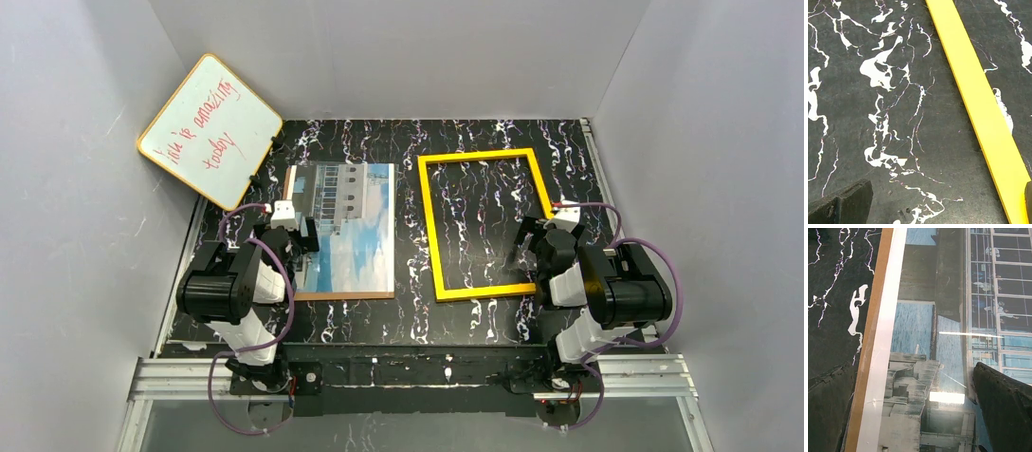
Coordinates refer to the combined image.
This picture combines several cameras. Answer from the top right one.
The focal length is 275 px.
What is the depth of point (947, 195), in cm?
18.0
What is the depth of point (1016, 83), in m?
0.216
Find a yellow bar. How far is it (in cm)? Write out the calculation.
Position in the image: (989, 132)
Edges: (982, 151), (1013, 139)
Size in the image = sqrt((1013 - 982)^2 + (151 - 139)^2) = 33 px
Actual size: about 2.2 cm
Distance from the camera = focal length * actual size / size in the image = 275 * 2.2 / 33 = 18.3 cm
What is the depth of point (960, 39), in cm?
21.2
